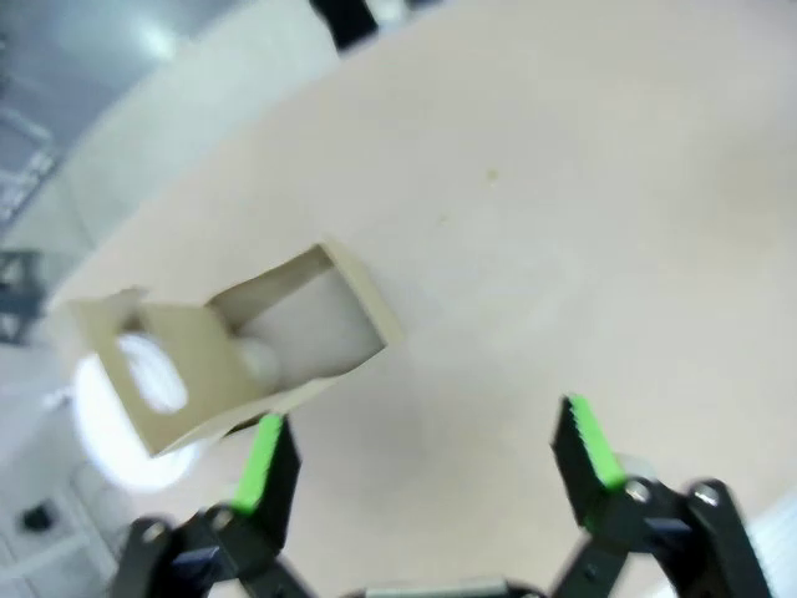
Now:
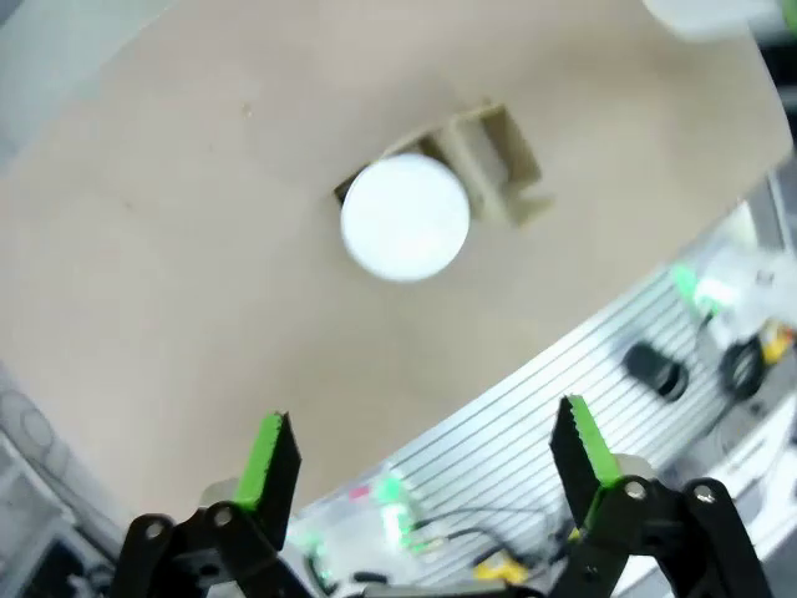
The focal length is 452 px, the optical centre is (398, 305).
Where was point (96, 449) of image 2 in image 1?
hidden
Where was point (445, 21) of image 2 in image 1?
[704, 102]
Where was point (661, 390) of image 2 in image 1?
out of view
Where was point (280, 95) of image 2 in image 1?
[536, 164]
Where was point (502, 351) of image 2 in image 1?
[750, 494]
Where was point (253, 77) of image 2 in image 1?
[501, 138]
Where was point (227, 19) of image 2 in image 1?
[464, 64]
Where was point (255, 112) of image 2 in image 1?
[505, 181]
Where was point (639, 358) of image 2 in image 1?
out of view
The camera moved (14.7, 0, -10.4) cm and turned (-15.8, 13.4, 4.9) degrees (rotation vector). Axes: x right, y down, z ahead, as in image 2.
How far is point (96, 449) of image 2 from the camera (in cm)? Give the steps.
Same point in image 1: hidden, so can't triangulate
Estimated depth ≈ 51.6 cm
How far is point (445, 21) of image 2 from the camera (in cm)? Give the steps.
Same point in image 1: (704, 102)
Lens distortion: too large to triangulate
Estimated depth ≈ 43.1 cm
